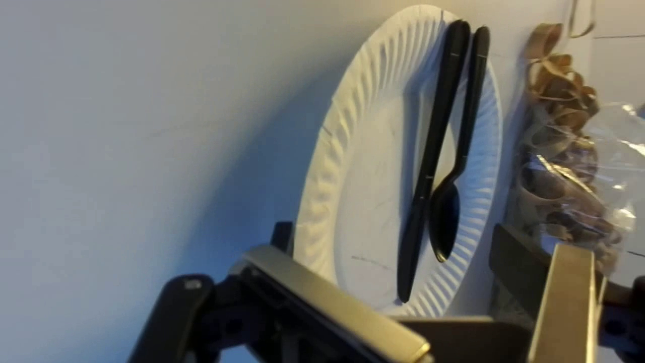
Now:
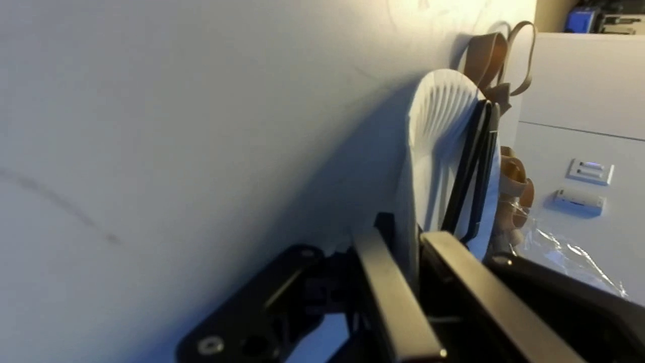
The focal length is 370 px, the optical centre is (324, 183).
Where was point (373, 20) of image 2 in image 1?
[497, 29]
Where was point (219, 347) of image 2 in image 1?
on the gripper
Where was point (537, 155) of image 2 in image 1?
[623, 70]
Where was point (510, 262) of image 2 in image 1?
on the gripper
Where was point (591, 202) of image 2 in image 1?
out of view
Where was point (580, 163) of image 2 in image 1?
out of view
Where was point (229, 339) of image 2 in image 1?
on the gripper
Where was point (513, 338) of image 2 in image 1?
on the gripper
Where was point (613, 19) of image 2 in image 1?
out of view
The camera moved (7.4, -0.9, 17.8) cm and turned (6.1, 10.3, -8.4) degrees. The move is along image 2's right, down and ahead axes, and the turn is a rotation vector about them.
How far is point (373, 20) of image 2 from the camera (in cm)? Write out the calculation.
Match in image 1: (497, 29)
Lens distortion: small
Corrected for the turn = (497, 29) rotated by (-6.1, -10.3, 8.4) degrees = (433, 101)
Shift in y = 101 - 20 = 81 px
Pixels from centre = 101 - 183 = -82 px
Depth = (focal length * move down - pixels from centre * move ahead) / shift = (370 * (-0.9) - (-82) * 17.8) / 81 = (-333 - (-1459.6)) / 81 = 1126.6 / 81 = 13.9 cm
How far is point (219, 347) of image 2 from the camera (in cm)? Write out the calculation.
Match in image 1: it moves with the camera, so can't triangulate
Estimated depth: about 8.1 cm
